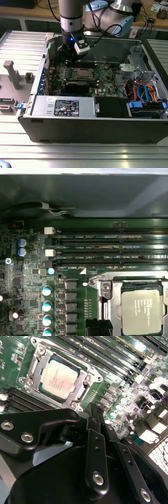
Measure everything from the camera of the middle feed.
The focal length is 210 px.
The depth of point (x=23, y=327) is 21 centimetres.
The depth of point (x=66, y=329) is 21 centimetres.
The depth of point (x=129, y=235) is 21 centimetres.
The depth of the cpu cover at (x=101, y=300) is 21 centimetres.
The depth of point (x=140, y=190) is 13 centimetres.
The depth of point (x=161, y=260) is 21 centimetres.
